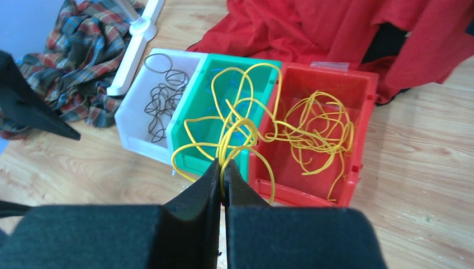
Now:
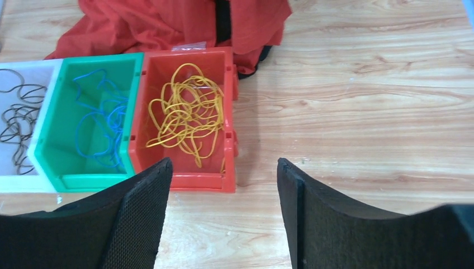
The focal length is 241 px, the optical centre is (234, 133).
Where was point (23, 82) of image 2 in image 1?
[171, 67]
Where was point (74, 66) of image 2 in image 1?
[215, 62]
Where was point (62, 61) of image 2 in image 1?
[207, 56]
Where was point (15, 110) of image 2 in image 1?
[160, 88]
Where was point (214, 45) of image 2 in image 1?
[357, 67]
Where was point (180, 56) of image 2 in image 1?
[318, 73]
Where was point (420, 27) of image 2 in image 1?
out of view
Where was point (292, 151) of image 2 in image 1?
[417, 202]
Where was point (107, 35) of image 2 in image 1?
[246, 36]
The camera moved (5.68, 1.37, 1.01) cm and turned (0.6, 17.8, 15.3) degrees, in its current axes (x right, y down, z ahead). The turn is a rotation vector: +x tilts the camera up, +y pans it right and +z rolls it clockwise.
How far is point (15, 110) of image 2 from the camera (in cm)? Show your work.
Same point in image 1: (160, 88)
Lens distortion: small
Without the rotation = (160, 88) rotated by (-0.6, -17.8, -15.3) degrees = (56, 119)
Disparity in x = 56 − 15 = 41 px
Pixels from centre = 56 − 234 = -178 px
Depth = (focal length × move right − pixels from centre × move ahead) / disparity = (241 × 5.68 − (-178) × 1.01) / 41 = (1368.88 − (-179.78)) / 41 = 1548.66 / 41 = 37.8 cm
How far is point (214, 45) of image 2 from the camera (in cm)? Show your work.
Same point in image 1: (357, 67)
Lens distortion: small
Without the rotation = (357, 67) rotated by (-0.6, -17.8, -15.3) degrees = (255, 57)
Disparity in x = 255 − 214 = 41 px
Pixels from centre = 255 − 234 = 21 px
Depth = (focal length × move right − pixels from centre × move ahead) / disparity = (241 × 5.68 − 21 × 1.01) / 41 = (1368.88 − 21.21) / 41 = 1347.67 / 41 = 32.9 cm
